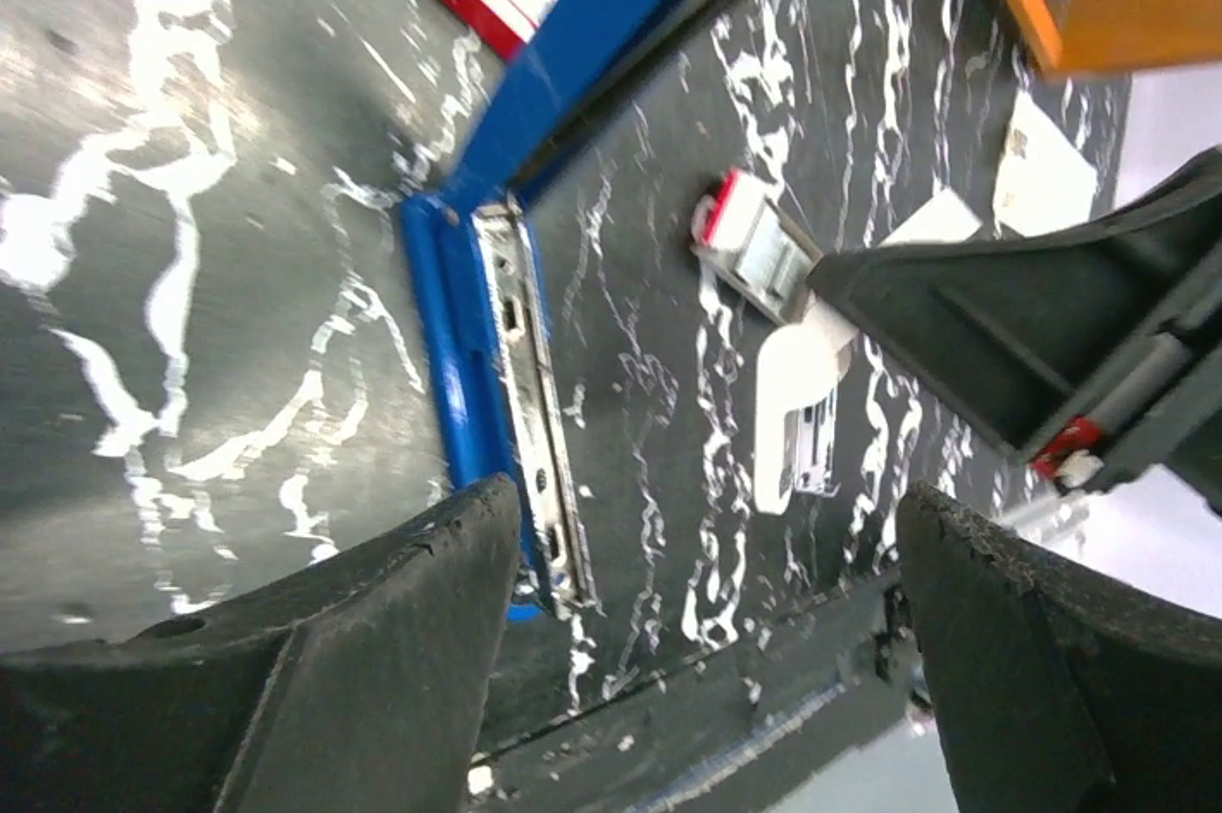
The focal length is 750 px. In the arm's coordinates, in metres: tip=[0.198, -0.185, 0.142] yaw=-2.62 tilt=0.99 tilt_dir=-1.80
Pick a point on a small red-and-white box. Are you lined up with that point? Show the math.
Small red-and-white box: pixel (504, 21)
Where the gripper would land if it went straight down: (412, 399)
Error right in the image ~ 0.030 m
Error up in the image ~ 0.114 m
Image right, in the arm's axes = (cos(yaw), sin(yaw)) = (cos(-2.62), sin(-2.62)) = (-0.867, -0.498)
Image up, in the arm's axes = (-sin(yaw), cos(yaw)) = (0.498, -0.867)
Move = error right * image right + error up * image up = 0.030 * (-0.867, -0.498) + 0.114 * (0.498, -0.867) = (0.031, -0.114) m
New position = tip + move = (0.198, -0.185) + (0.031, -0.114) = (0.229, -0.299) m
Distance to move = sqrt(0.031**2 + (-0.114)**2) = 0.118 m
Lined up (within 0.02 m)? 0.118 >= 0.02, so no
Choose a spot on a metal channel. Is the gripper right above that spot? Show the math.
Metal channel: pixel (524, 364)
Where the gripper would land if it went straight down: (412, 399)
Error right in the image ~ 0.023 m
Error up in the image ~ 0.012 m
Image right, in the arm's axes = (cos(yaw), sin(yaw)) = (cos(-2.62), sin(-2.62)) = (-0.867, -0.498)
Image up, in the arm's axes = (-sin(yaw), cos(yaw)) = (0.498, -0.867)
Move = error right * image right + error up * image up = 0.023 * (-0.867, -0.498) + 0.012 * (0.498, -0.867) = (-0.014, -0.022) m
New position = tip + move = (0.198, -0.185) + (-0.014, -0.022) = (0.184, -0.207) m
Distance to move = sqrt((-0.014)**2 + (-0.022)**2) = 0.026 m
Lined up (within 0.02 m)? 0.026 >= 0.02, so no
